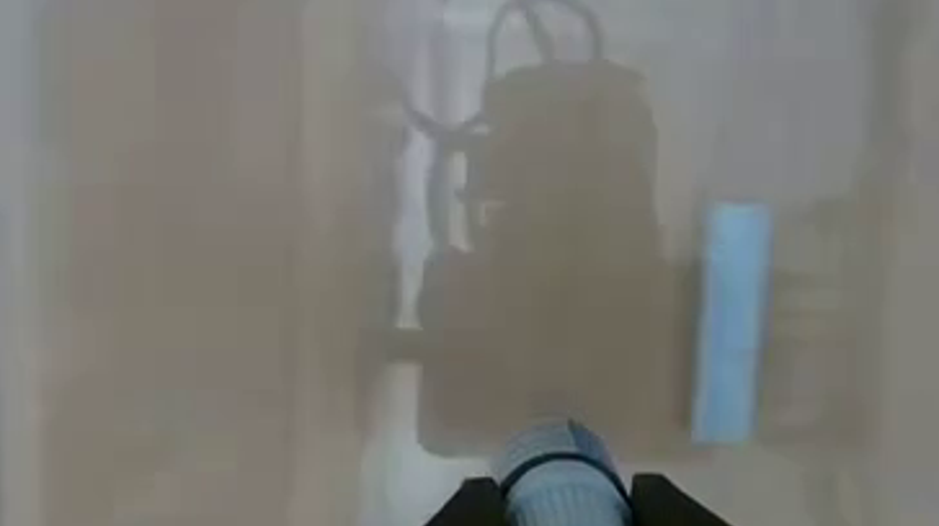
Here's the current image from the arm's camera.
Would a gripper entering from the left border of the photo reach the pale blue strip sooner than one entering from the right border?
no

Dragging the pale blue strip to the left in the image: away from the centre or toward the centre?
toward the centre

